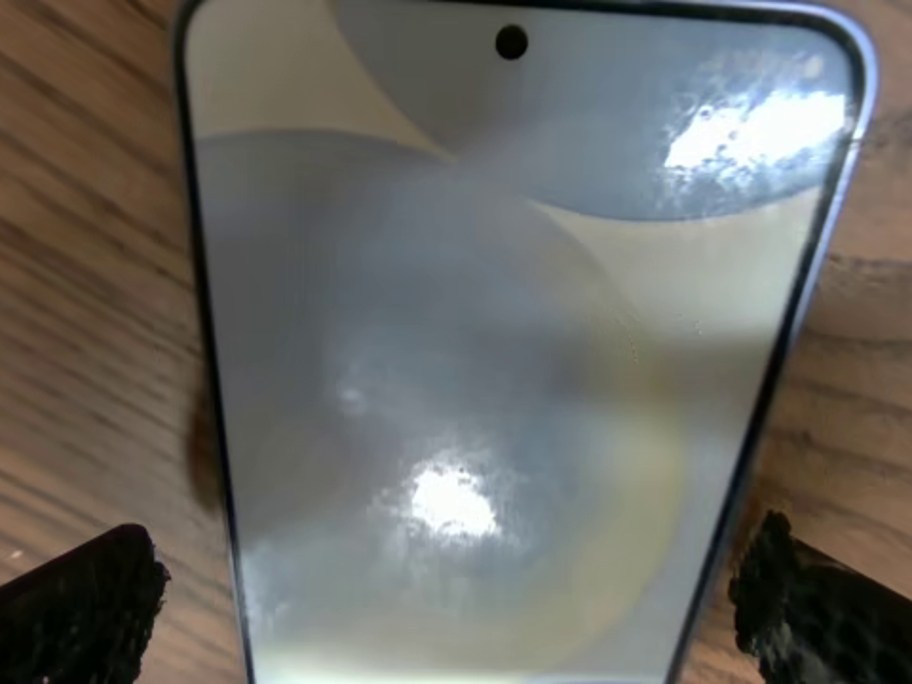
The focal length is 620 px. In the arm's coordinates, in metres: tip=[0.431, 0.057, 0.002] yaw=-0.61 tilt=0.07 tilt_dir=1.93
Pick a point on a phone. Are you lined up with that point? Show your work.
Phone: at (515, 187)
Where the gripper would land: (453, 561)
Gap right in the image ≈ 0.007 m
Gap up in the image ≈ 0.057 m
Image right, in the arm's axes = (cos(yaw), sin(yaw)) = (cos(-0.61), sin(-0.61)) = (0.820, -0.573)
Image up, in the arm's axes = (-sin(yaw), cos(yaw)) = (0.573, 0.820)
Move = gap right · image right + gap up · image up = 0.007 · (0.820, -0.573) + 0.057 · (0.573, 0.820) = (0.038, 0.043) m
Target = tip + move = (0.431, 0.057) + (0.038, 0.043) = (0.469, 0.100) m
Length of the move = √(0.038² + 0.043²) = 0.057 m
Lined up (within 0.02 m)? 0.057 ≥ 0.02, so no
